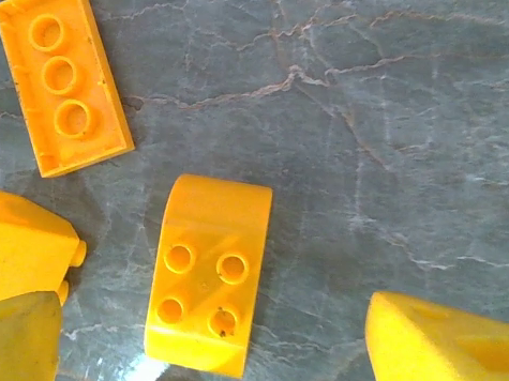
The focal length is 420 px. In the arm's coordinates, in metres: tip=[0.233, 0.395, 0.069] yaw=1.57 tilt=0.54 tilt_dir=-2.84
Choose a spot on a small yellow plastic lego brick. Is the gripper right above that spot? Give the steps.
Small yellow plastic lego brick: at (74, 116)
Where the gripper would land: (232, 281)
Gap right in the image ≈ -0.057 m
Gap up in the image ≈ 0.052 m
Image right, in the arm's axes = (cos(yaw), sin(yaw)) = (cos(1.57), sin(1.57)) = (0.001, 1.000)
Image up, in the arm's axes = (-sin(yaw), cos(yaw)) = (-1.000, 0.001)
Move = gap right · image right + gap up · image up = -0.057 · (0.001, 1.000) + 0.052 · (-1.000, 0.001) = (-0.052, -0.057) m
Goal = tip + move = (0.233, 0.395) + (-0.052, -0.057) = (0.181, 0.338) m
Distance to move = √((-0.052)² + (-0.057)²) = 0.077 m
Lined up (within 0.02 m)? 0.077 ≥ 0.02, so no
